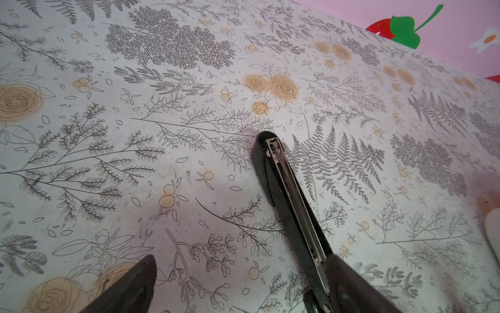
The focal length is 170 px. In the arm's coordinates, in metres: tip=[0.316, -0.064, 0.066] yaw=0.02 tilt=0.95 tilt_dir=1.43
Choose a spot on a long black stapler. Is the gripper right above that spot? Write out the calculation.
Long black stapler: pixel (286, 190)
Where the gripper would land: (225, 262)
Offset right in the picture ≈ 0.048 m
Offset up in the picture ≈ 0.053 m
Picture right, in the arm's axes = (cos(yaw), sin(yaw)) = (cos(0.02), sin(0.02)) = (1.000, 0.020)
Picture up, in the arm's axes = (-sin(yaw), cos(yaw)) = (-0.020, 1.000)
Move = offset right · picture right + offset up · picture up = 0.048 · (1.000, 0.020) + 0.053 · (-0.020, 1.000) = (0.047, 0.054) m
Target = tip + move = (0.316, -0.064) + (0.047, 0.054) = (0.363, -0.010) m
Distance to move = √(0.047² + 0.054²) = 0.072 m
Lined up (within 0.02 m)? 0.072 ≥ 0.02, so no
